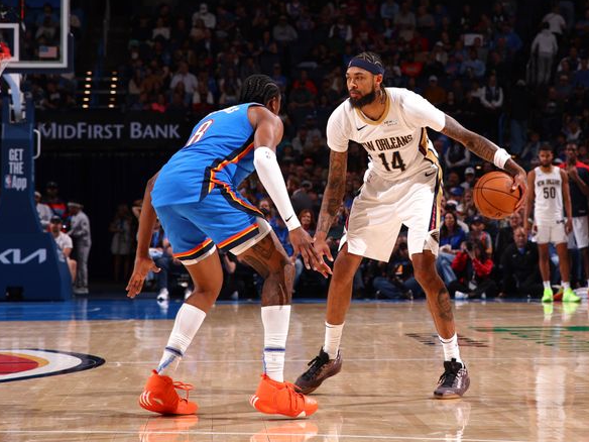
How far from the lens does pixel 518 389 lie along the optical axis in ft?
19.2

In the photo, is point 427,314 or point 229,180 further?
point 427,314

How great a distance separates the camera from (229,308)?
12.8 m

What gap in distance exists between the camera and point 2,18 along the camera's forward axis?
1352 centimetres

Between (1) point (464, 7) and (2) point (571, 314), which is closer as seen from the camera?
(2) point (571, 314)

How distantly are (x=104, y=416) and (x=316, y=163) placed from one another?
1296 centimetres

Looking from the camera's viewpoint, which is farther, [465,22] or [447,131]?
[465,22]

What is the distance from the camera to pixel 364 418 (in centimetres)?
498

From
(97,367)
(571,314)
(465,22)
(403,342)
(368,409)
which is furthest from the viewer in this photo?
(465,22)

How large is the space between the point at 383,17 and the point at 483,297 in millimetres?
9501

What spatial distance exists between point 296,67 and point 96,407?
15991mm

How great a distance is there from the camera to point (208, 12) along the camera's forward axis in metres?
22.1

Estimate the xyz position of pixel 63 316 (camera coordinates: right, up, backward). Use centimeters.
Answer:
(-270, -111, -1153)

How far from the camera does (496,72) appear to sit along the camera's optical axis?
1976cm

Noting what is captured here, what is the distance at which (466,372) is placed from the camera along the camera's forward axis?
5.75 meters

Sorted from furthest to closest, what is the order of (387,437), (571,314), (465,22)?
(465,22)
(571,314)
(387,437)

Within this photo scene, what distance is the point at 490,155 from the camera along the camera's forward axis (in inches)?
223

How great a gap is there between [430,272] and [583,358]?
2.05m

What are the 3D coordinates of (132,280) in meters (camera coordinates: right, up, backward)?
(-0.89, -0.32, -5.41)

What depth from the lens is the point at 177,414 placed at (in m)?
5.12

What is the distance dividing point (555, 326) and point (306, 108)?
32.3 ft

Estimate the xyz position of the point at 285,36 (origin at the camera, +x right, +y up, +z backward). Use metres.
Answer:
(-0.19, 4.03, -21.61)

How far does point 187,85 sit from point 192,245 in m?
15.0
